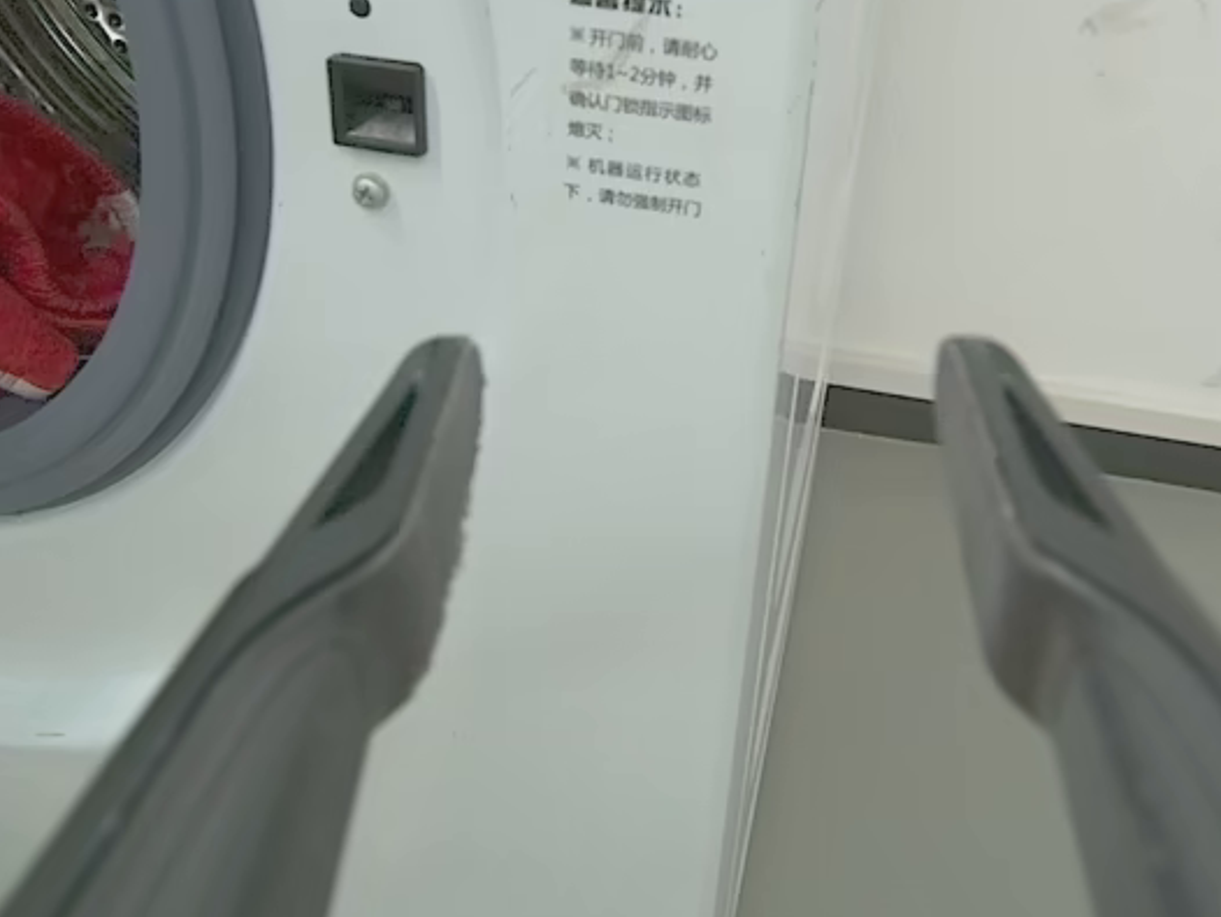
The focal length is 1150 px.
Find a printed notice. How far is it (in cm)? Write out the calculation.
Pixel: (639, 54)
Edges: (563, 95), (719, 97)
Size in pixels = √((719 − 563)² + (97 − 95)²) = 156 px
True size ≈ 3.1 cm
Distance = focal length × true size ÷ size in pixels = 1150 × 3.1 ÷ 156 = 22.9 cm
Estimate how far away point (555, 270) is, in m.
0.25
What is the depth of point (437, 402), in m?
0.10
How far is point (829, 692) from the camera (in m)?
0.73
